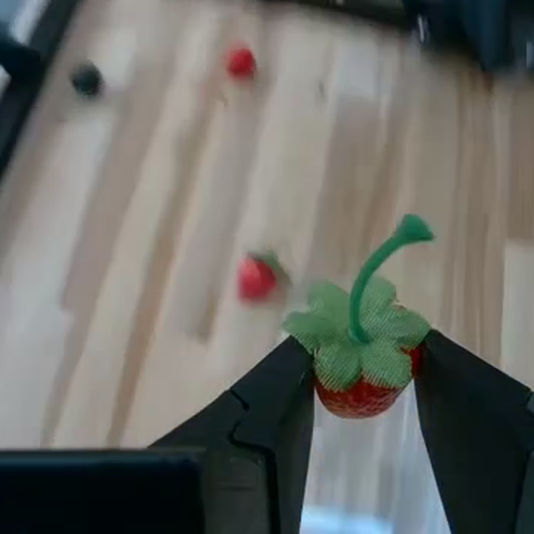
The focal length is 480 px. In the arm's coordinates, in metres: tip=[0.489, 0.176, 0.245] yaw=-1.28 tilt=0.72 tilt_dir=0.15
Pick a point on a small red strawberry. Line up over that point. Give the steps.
Small red strawberry: pixel (358, 389)
Going straight down, the gripper lands at: (373, 356)
Offset right in the image ≈ -0.004 m
Offset up in the image ≈ -0.008 m
Image right, in the arm's axes = (cos(yaw), sin(yaw)) = (cos(-1.28), sin(-1.28)) = (0.287, -0.958)
Image up, in the arm's axes = (-sin(yaw), cos(yaw)) = (0.958, 0.287)
Move = offset right · image right + offset up · image up = -0.004 · (0.287, -0.958) + (-0.008) · (0.958, 0.287) = (-0.009, 0.002) m
Target = tip + move = (0.489, 0.176) + (-0.009, 0.002) = (0.480, 0.178) m
Distance to move = √((-0.009)² + 0.002²) = 0.009 m
Lined up already (within 0.02 m)? 0.009 < 0.02, so yes
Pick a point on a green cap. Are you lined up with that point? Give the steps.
Green cap: pixel (355, 334)
Going straight down, the gripper lands at: (373, 356)
Offset right in the image ≈ -0.005 m
Offset up in the image ≈ 0.004 m
Image right, in the arm's axes = (cos(yaw), sin(yaw)) = (cos(-1.28), sin(-1.28)) = (0.287, -0.958)
Image up, in the arm's axes = (-sin(yaw), cos(yaw)) = (0.958, 0.287)
Move = offset right · image right + offset up · image up = -0.005 · (0.287, -0.958) + 0.004 · (0.958, 0.287) = (0.002, 0.006) m
Target = tip + move = (0.489, 0.176) + (0.002, 0.006) = (0.491, 0.182) m
Distance to move = √(0.002² + 0.006²) = 0.006 m
Lined up (within 0.02 m)? 0.006 < 0.02, so yes
